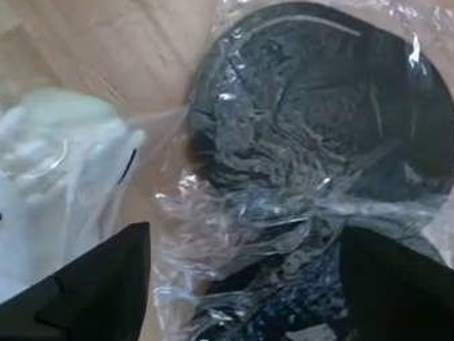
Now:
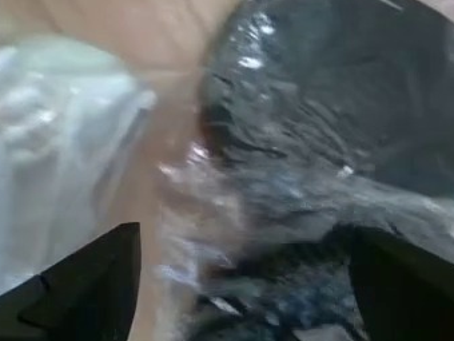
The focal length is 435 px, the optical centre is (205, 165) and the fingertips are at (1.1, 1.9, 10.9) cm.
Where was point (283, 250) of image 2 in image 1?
[270, 261]
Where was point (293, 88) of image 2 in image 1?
[268, 116]
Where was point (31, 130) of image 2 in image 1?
[40, 176]
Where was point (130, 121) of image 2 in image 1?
[124, 160]
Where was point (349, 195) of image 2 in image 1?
[324, 208]
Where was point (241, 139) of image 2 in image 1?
[225, 165]
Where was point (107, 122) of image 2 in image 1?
[104, 163]
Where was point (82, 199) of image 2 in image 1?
[87, 230]
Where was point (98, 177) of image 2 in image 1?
[100, 210]
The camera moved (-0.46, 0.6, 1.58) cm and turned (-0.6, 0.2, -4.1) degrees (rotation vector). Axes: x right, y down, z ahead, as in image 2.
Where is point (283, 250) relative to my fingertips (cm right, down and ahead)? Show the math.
Same point in image 1: (270, 261)
Lens distortion: small
Corrected for the turn = (270, 261) rotated by (0.6, -0.2, 4.1) degrees = (261, 261)
Disparity in x = 261 - 283 = -22 px
Pixels from centre = 261 - 205 = 56 px
Depth = (focal length * move right - pixels from centre * move ahead) / disparity = (435 * (-0.46) - 56 * 1.58) / (-22) = (-200.1 - 88.48) / (-22) = -288.58 / (-22) = 13.1 cm
Right of the camera = (x - centre x) * depth / focal length = (283 - 205) * 13.1 / 435 = 2.3 cm
Down from the camera = (y - centre y) * depth / focal length = (250 - 165) * 13.1 / 435 = 2.6 cm
Offset = (right, down, depth) - fingertips = (2.3, 2.6, 13.1) - (1.1, 1.9, 10.9) = (1.2, 0.7, 2.2) cm
Between the fingers? no
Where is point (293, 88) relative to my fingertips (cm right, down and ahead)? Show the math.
Same point in image 1: (268, 116)
Lens distortion: small
Corrected for the turn = (268, 116) rotated by (0.6, -0.2, 4.1) degrees = (270, 116)
Disparity in y = 116 - 88 = 28 px
Pixels from centre = 116 - 165 = -49 px
Depth = (focal length * move down - pixels from centre * move ahead) / disparity = (435 * 0.6 - (-49) * 1.58) / 28 = (261 - (-77.42)) / 28 = 338.42 / 28 = 12.1 cm
Right of the camera = (x - centre x) * depth / focal length = (293 - 205) * 12.1 / 435 = 2.4 cm
Down from the camera = (y - centre y) * depth / focal length = (88 - 165) * 12.1 / 435 = -2.1 cm
Offset = (right, down, depth) - fingertips = (2.4, -2.1, 12.1) - (1.1, 1.9, 10.9) = (1.3, -4.0, 1.2) cm
Between the fingers? no
